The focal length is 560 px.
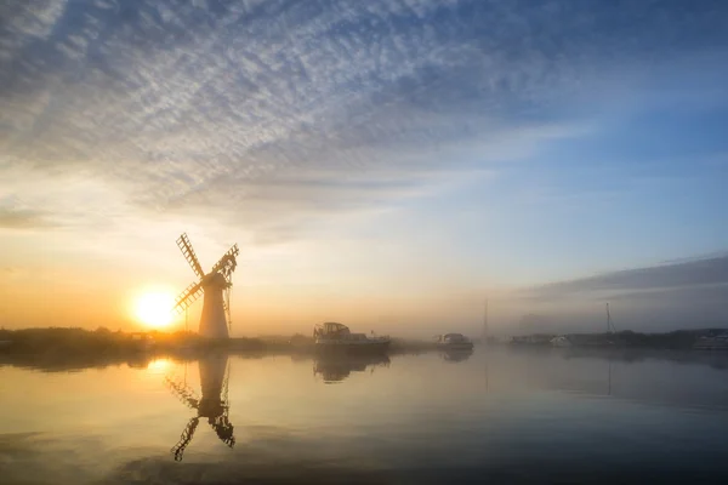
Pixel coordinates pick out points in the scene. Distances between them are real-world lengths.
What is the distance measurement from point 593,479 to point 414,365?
50.8 m

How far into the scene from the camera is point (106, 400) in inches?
1233

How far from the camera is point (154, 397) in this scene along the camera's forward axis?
108 feet

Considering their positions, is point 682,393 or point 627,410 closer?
point 627,410

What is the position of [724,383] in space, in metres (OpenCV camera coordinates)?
(28.41, 11.13, 44.19)

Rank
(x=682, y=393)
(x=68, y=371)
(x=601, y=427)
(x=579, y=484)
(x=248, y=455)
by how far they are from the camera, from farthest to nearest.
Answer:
(x=68, y=371) → (x=682, y=393) → (x=601, y=427) → (x=248, y=455) → (x=579, y=484)

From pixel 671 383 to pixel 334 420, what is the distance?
31.6 meters

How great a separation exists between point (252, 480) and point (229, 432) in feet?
23.8

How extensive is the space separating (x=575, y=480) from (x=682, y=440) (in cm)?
829

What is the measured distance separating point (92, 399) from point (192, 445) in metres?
15.1

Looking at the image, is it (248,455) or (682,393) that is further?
(682,393)

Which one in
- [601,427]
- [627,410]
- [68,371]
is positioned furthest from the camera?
[68,371]

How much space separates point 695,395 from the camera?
35938 mm

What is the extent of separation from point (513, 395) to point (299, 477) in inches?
892

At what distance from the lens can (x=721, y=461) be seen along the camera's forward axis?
1822cm

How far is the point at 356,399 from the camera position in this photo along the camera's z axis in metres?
33.2

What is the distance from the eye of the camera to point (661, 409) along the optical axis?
29.9 meters

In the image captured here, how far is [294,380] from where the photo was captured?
45562 millimetres

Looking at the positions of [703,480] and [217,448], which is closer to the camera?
[703,480]

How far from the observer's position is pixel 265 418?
26.0 meters

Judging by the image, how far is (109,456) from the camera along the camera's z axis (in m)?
18.6

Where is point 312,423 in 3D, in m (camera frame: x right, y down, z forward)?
(-2.27, 7.97, 24.67)

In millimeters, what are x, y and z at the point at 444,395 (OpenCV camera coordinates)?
(5120, 9740, 35625)
